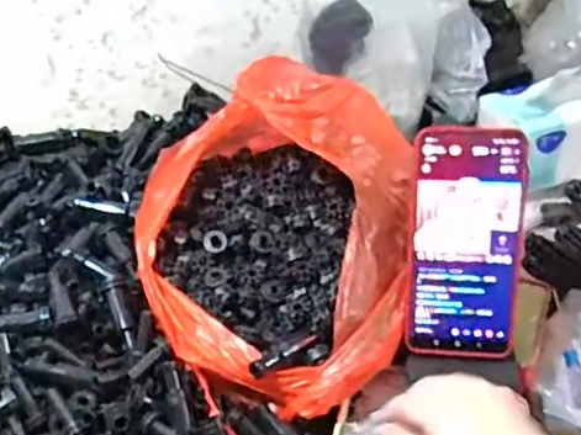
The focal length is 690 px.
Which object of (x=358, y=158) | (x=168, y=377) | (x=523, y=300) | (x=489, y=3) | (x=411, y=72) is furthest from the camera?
(x=489, y=3)

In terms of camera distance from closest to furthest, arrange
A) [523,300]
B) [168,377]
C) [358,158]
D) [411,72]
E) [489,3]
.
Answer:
[168,377], [358,158], [523,300], [411,72], [489,3]

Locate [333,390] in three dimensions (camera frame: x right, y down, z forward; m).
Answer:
(0.030, 0.120, 0.476)

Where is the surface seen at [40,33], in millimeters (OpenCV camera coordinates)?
(-255, -187, 705)

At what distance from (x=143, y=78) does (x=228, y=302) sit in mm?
344

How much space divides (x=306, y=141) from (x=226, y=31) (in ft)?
0.91

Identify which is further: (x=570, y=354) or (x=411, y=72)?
(x=411, y=72)

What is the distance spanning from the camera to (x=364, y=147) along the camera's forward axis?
54.2 centimetres

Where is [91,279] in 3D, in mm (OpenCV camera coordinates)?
(-167, 52, 570)

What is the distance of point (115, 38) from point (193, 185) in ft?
0.76

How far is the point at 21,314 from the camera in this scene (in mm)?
564

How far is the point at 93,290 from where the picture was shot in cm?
57.0

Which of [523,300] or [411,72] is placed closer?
[523,300]

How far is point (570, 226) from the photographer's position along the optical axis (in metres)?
0.70

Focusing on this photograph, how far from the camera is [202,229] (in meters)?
0.57

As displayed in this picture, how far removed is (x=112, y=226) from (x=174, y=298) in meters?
0.13

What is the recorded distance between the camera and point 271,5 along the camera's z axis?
76.7 cm

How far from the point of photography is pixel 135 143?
74.0 centimetres

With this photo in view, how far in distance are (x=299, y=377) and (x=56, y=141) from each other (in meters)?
0.42

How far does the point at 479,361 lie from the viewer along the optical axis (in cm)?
51.0

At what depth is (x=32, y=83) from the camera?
73.2cm

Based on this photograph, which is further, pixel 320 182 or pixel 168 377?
pixel 320 182

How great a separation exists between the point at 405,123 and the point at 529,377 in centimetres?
31.2
